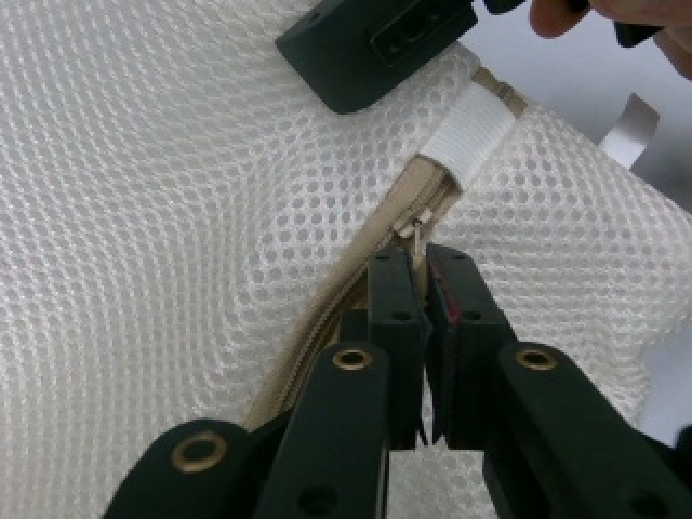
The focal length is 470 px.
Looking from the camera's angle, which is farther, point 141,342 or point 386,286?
point 141,342

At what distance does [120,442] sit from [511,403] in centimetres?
12.3

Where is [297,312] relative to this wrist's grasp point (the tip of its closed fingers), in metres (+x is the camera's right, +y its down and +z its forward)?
(-0.028, 0.007, 0.013)

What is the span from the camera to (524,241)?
0.126 m

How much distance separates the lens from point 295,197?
5.51 inches

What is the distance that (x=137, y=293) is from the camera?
0.492 feet

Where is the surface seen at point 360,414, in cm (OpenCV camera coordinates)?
(0.2, 2.0, 6.0)

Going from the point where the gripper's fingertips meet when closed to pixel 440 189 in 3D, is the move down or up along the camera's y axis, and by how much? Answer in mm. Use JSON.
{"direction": "up", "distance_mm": 28}

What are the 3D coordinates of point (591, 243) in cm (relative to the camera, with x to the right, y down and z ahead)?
(6.9, -0.5, 12.8)

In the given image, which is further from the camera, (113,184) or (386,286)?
(113,184)

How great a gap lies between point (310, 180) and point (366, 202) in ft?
0.063

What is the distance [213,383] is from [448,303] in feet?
0.254

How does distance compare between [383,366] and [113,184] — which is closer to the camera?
[383,366]

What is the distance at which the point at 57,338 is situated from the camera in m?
0.145

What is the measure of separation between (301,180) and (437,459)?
85mm

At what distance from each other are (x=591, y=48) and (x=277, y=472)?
0.263 m

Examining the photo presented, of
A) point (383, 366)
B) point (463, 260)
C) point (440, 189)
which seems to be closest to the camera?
point (383, 366)

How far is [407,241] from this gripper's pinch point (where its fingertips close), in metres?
0.020

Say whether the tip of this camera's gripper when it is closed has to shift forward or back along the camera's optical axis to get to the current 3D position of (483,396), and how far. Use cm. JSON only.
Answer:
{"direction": "back", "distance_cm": 3.8}

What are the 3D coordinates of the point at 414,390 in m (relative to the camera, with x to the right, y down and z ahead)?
(0.011, 0.022, 0.077)

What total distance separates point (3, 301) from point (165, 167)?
0.062 m

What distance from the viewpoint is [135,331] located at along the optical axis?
0.148 meters

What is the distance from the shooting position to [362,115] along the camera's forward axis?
0.139m

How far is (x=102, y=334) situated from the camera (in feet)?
0.482

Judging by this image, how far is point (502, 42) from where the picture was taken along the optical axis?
232mm

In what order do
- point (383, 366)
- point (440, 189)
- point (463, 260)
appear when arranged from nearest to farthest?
point (383, 366) → point (463, 260) → point (440, 189)

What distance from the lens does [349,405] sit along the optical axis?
0.062 m
